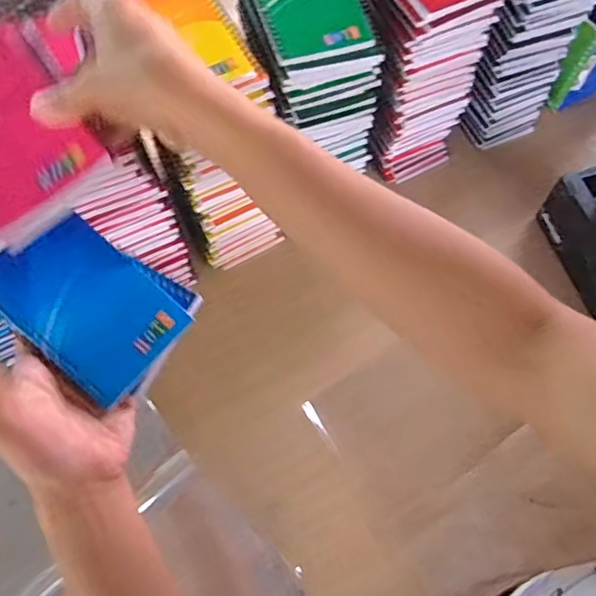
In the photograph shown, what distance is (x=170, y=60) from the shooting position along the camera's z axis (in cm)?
30.0

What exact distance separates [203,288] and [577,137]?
0.56 m

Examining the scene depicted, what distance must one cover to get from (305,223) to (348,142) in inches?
12.59

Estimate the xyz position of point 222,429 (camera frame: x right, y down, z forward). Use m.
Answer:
(-0.079, 0.139, 0.653)

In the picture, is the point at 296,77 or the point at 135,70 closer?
the point at 135,70

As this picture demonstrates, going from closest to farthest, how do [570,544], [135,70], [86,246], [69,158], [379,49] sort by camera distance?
[135,70], [69,158], [86,246], [379,49], [570,544]

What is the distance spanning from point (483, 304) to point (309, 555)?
1.279ft

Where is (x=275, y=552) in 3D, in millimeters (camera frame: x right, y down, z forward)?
(-20, 246, 594)

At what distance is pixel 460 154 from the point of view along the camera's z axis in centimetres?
76.5

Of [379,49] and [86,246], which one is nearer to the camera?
[86,246]

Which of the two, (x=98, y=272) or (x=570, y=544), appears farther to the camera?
(x=570, y=544)

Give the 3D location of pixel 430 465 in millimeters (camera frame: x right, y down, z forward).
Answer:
(141, 176, 627)

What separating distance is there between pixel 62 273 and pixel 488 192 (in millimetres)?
533

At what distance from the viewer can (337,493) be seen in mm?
617

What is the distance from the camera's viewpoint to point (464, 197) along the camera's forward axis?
2.428 feet

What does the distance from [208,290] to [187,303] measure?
0.29 metres

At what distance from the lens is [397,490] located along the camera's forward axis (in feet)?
2.05

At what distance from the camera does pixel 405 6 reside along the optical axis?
1.647 feet

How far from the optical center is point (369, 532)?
23.98 inches

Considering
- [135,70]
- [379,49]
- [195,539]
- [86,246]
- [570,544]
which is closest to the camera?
[135,70]

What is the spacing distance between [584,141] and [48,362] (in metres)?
0.74

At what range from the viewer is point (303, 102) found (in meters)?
0.53

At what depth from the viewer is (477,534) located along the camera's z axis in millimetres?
609
